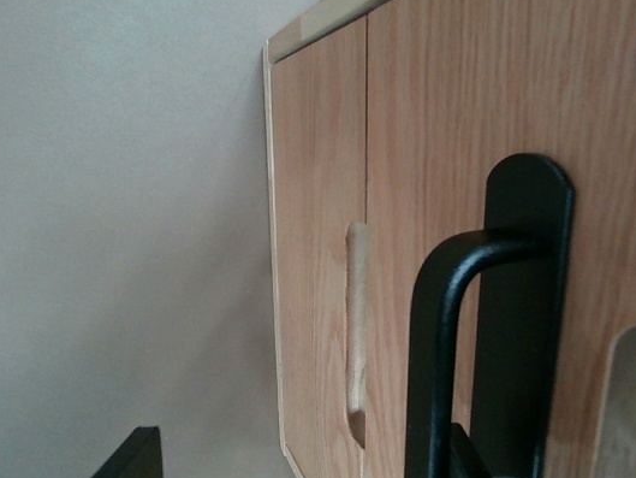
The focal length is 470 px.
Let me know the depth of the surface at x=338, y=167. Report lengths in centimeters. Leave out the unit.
25

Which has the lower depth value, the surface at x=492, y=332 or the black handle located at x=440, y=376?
black handle located at x=440, y=376

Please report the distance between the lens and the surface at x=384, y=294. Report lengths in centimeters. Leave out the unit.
21

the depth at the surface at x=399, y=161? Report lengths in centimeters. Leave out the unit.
19

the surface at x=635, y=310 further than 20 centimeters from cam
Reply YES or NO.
NO

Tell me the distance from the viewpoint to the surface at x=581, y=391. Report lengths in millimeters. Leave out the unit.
120

